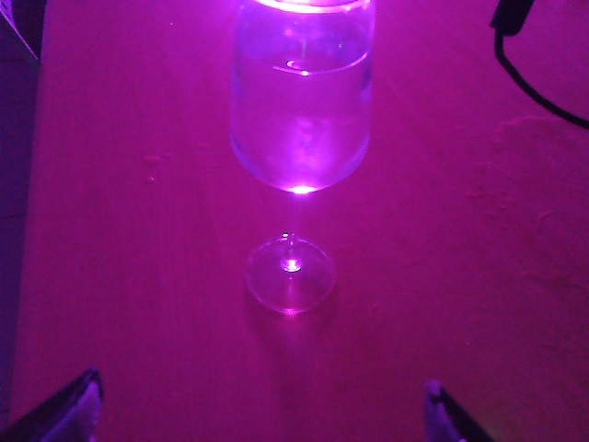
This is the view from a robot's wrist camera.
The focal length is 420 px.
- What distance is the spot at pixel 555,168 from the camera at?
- around 0.434m
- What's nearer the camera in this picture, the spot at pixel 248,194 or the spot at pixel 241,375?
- the spot at pixel 241,375
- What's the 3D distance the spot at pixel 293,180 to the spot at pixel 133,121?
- around 0.316m
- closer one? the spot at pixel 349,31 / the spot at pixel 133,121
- the spot at pixel 349,31
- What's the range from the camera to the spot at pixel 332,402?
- around 0.280m
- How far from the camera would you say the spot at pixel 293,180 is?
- around 0.210m
